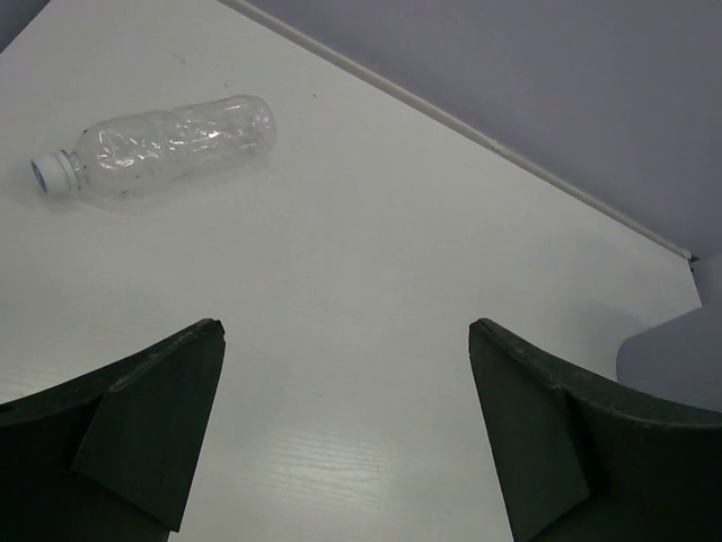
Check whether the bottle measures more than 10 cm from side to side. No.
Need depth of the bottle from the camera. 36.7 cm.
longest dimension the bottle 21.0 cm.
